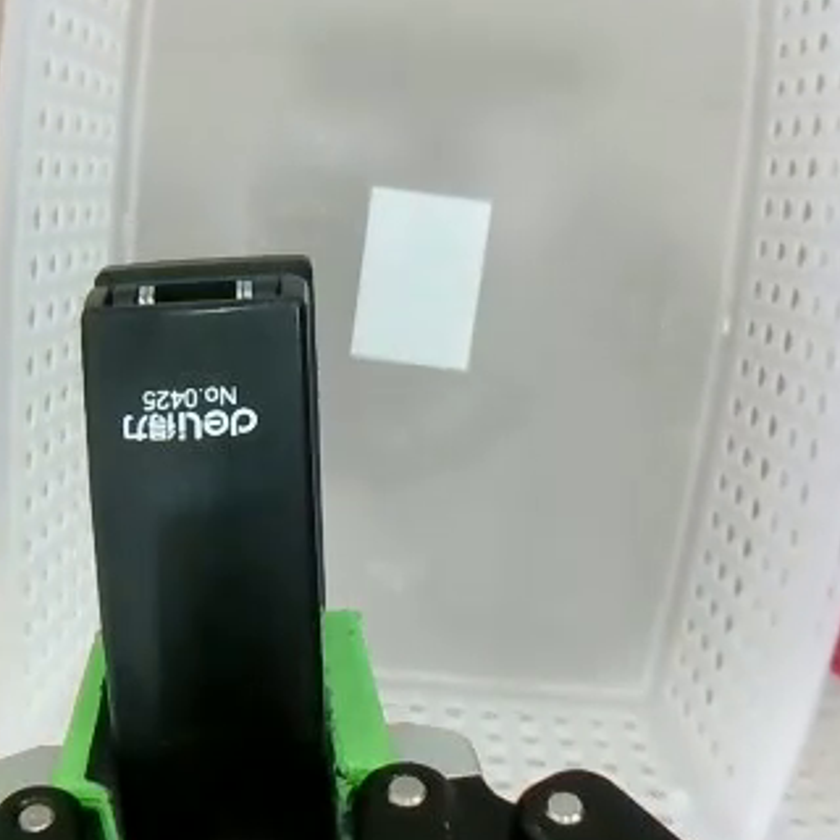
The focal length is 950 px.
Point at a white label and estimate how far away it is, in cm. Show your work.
Position in the image: (426, 242)
Edges: (409, 364), (431, 195)
Apparent span = sqrt((431 - 409)^2 + (364 - 195)^2) = 170 px
Real span ≈ 5.0 cm
Distance = focal length * real span / apparent span = 950 * 5.0 / 170 = 27.9 cm
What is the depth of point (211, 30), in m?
0.255
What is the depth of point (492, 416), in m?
0.281
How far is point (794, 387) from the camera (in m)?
0.235
